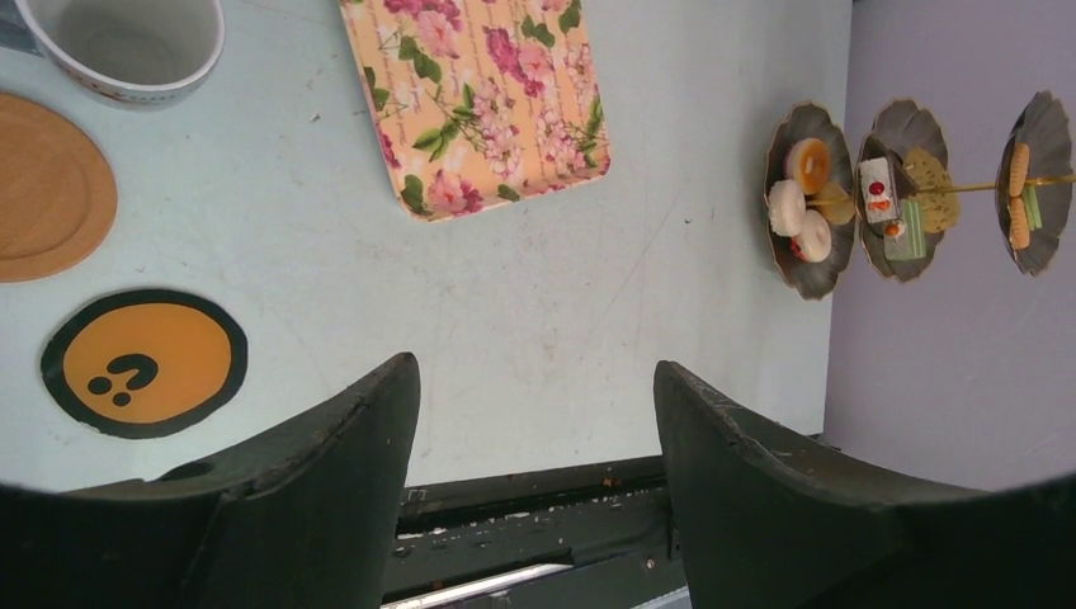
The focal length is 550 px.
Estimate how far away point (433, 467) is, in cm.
41.1
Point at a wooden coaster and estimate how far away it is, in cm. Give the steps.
Pixel: (57, 183)
Endpoints: (58, 114), (58, 272)
Span in pixels = 272 - 114 = 158 px
Real span ~ 7.7 cm
Distance from the camera = focal length * real span / span in pixels = 550 * 7.7 / 158 = 26.8 cm
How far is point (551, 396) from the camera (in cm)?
48.1
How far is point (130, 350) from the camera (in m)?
0.291
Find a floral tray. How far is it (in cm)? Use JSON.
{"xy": [484, 100], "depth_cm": 42.2}
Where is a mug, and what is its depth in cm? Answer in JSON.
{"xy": [136, 47], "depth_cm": 28.2}
